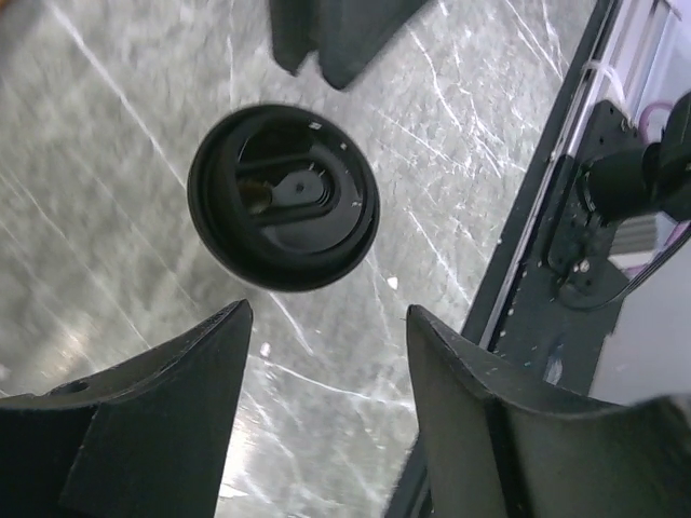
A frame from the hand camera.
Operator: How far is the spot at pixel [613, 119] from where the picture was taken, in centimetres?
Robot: 43.1 centimetres
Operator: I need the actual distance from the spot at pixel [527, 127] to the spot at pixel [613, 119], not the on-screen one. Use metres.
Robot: 0.114 metres
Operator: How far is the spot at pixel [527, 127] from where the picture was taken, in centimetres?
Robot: 39.4 centimetres
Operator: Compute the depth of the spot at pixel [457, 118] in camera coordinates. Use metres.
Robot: 0.362 metres
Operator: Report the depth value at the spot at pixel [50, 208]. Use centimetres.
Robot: 23.9 centimetres
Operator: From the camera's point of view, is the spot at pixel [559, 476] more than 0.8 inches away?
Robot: yep
